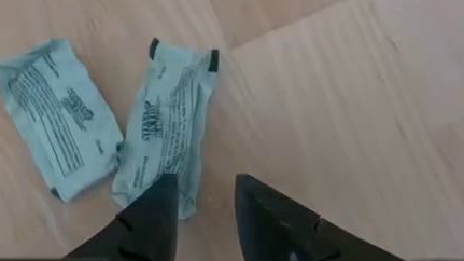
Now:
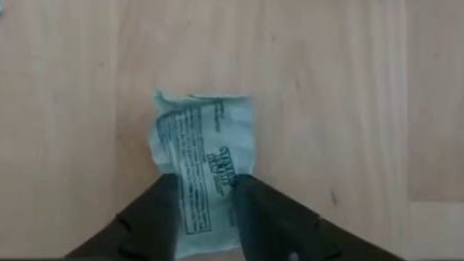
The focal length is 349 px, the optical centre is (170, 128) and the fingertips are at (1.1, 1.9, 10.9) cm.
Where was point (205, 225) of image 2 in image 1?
[78, 163]
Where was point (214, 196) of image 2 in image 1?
[78, 133]
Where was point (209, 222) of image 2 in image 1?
[81, 159]
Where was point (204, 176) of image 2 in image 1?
[65, 119]
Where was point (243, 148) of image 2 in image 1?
[82, 81]
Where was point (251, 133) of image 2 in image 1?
[80, 64]
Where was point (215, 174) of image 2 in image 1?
[73, 114]
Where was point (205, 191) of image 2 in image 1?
[68, 132]
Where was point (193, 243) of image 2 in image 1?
[71, 176]
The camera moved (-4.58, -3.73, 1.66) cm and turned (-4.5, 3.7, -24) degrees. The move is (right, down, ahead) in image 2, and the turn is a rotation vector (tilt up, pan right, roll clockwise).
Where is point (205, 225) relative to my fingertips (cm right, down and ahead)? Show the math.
Match in image 1: (78, 163)
Lens distortion: small
With the camera's turn undone = (78, 163) rotated by (4.5, -3.7, 24) degrees = (53, 91)
Disparity in x = 53 - 205 = -152 px
Pixels from centre = 53 - 170 = -117 px
Depth = (focal length · move right - pixels from centre · move ahead) / disparity = (349 · (-4.58) - (-117) · 1.66) / (-152) = (-1598.42 - (-194.22)) / (-152) = -1404.2 / (-152) = 9.2 cm
Right of the camera = (x - centre x) · depth / focal length = (205 - 170) · 9.2 / 349 = 0.9 cm
Down from the camera = (y - centre y) · depth / focal length = (225 - 128) · 9.2 / 349 = 2.6 cm
From the fingertips = (right, down, depth) - fingertips = (0.9, 2.6, 9.2) - (1.1, 1.9, 10.9) = (-0.2, 0.7, -1.7) cm
Between the fingers? yes
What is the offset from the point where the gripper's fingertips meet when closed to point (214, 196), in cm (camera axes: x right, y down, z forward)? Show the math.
Match in image 1: (78, 133)
Lens distortion: small
With the camera's turn undone = (78, 133) rotated by (4.5, -3.7, 24) degrees = (65, 63)
Disparity in x = 65 - 214 = -149 px
Pixels from centre = 65 - 170 = -105 px
Depth = (focal length · move right - pixels from centre · move ahead) / disparity = (349 · (-4.58) - (-105) · 1.66) / (-149) = (-1598.42 - (-174.3)) / (-149) = -1424.12 / (-149) = 9.6 cm
Right of the camera = (x - centre x) · depth / focal length = (214 - 170) · 9.6 / 349 = 1.2 cm
Down from the camera = (y - centre y) · depth / focal length = (196 - 128) · 9.6 / 349 = 1.9 cm
From the fingertips = (right, down, depth) - fingertips = (1.2, 1.9, 9.6) - (1.1, 1.9, 10.9) = (0.1, 0.0, -1.3) cm
Between the fingers? yes
